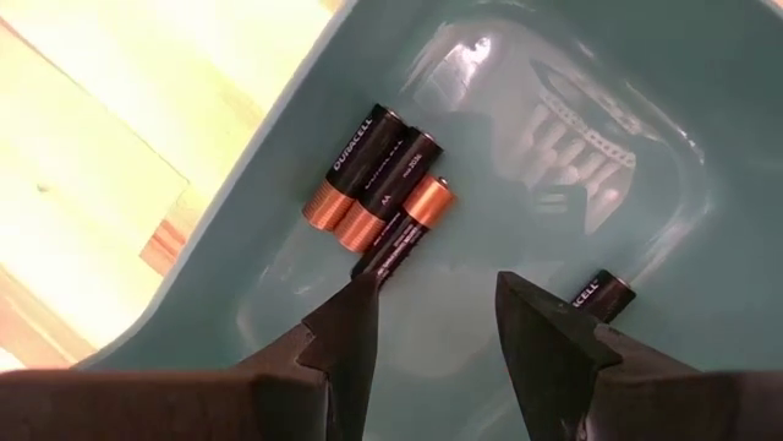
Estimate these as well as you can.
Judging by the photo, is the dark-and-copper cylindrical battery at (431, 200) more to the left or more to the right than the coppery battery at (604, 298)?
Answer:
left
Should the coppery battery at (604, 298) go down or up in the frame in order to reach the dark-and-copper cylindrical battery at (431, 200)?
Answer:
up
Relative to the black-and-copper battery at (379, 134), where is the dark-and-copper cylindrical battery at (431, 200) along the camera's left/right, up/down and forward/back axes? Round it.
Answer:
right: 2 centimetres, down: 2 centimetres, forward: 0 centimetres
